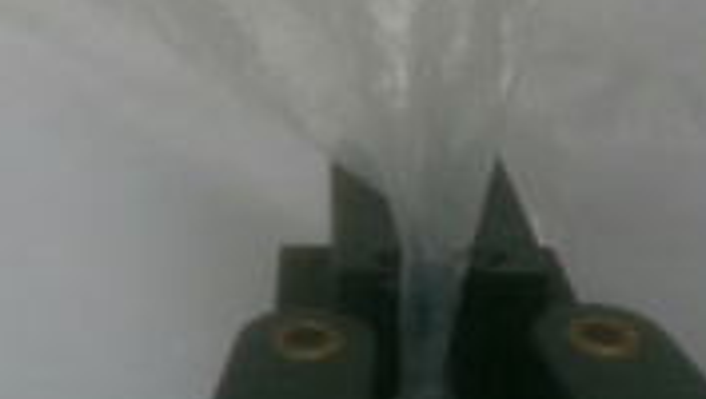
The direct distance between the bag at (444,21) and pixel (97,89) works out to 69 mm.
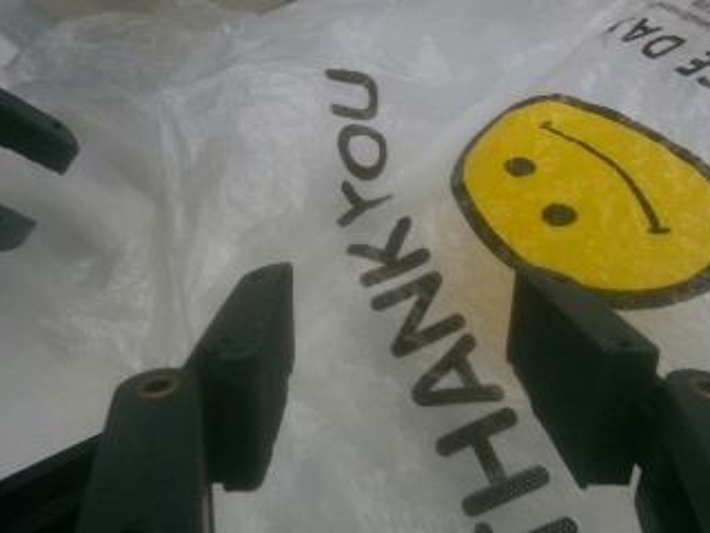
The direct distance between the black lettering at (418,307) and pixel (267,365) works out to 134 mm.
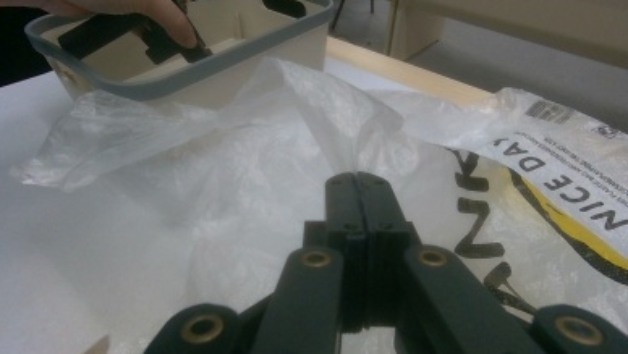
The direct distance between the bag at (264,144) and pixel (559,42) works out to 1494 mm.
